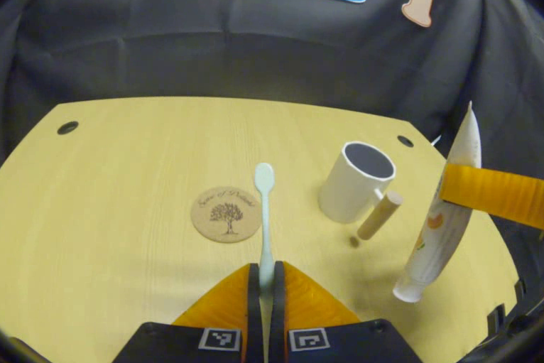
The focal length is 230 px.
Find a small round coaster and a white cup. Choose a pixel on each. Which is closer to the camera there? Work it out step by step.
Small round coaster: at (226, 212), depth ≈ 30.0 cm
White cup: at (362, 174), depth ≈ 26.3 cm
Depths: 26.3 < 30.0
Closer: white cup
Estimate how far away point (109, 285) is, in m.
0.184
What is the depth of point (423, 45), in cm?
53.0
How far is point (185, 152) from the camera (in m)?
0.391
